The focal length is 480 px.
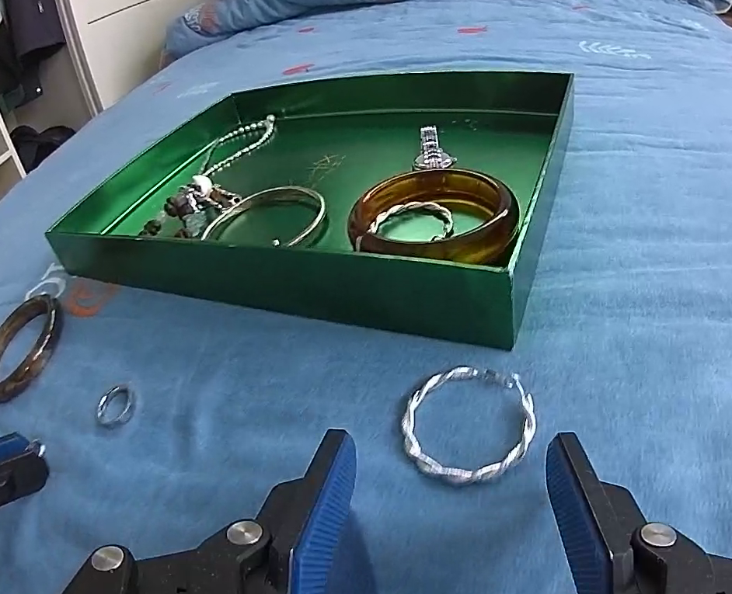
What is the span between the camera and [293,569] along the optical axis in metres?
0.071

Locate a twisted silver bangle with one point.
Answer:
(467, 427)

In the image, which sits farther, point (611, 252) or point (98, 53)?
point (98, 53)

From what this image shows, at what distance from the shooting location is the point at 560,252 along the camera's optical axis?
0.188m

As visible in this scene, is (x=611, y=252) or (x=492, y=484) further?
(x=611, y=252)

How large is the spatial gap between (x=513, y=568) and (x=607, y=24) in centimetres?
75.5

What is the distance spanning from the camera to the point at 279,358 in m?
0.179

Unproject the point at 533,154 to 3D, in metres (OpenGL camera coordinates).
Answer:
(0.096, 0.085, -0.261)

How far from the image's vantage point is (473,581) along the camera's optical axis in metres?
0.104

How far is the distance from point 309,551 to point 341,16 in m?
1.147

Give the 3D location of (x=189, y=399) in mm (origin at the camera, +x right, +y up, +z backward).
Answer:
(-70, -39, -176)

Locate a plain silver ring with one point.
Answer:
(116,404)

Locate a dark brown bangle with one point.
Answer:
(19,358)

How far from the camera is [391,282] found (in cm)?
16.0

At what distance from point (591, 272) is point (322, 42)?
0.712 metres

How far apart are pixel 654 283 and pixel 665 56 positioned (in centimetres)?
44.2

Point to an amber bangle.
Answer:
(440,215)

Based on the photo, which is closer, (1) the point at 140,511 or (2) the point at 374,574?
(2) the point at 374,574

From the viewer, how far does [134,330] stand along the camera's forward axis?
0.220 m

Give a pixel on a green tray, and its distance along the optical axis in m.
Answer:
[292,284], 0.184 m

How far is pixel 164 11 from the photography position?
147.0 centimetres

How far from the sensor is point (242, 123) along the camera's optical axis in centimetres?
41.8
